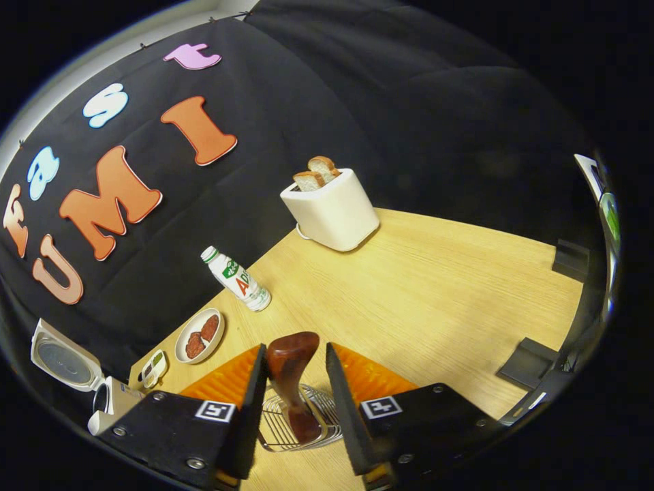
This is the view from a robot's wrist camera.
From the lens, the wooden spoon near (293,371) is about 112mm away.
Comparing the point at (199,141) with the wooden table near (433,286), the nearer to the camera is the wooden table near (433,286).
The depth of the point at (418,290) is 303mm.
The distance between the camera and the point at (373,254) comes out to 421mm.
